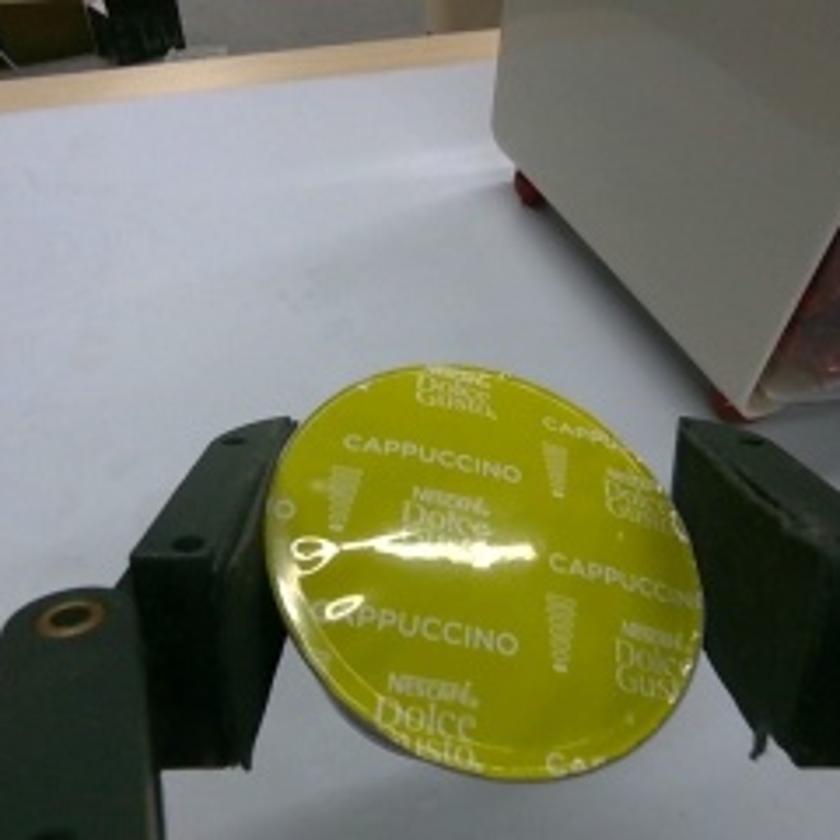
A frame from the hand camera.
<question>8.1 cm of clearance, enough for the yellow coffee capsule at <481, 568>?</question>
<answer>Yes.</answer>
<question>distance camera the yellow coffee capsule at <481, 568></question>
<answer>About 84 mm.</answer>
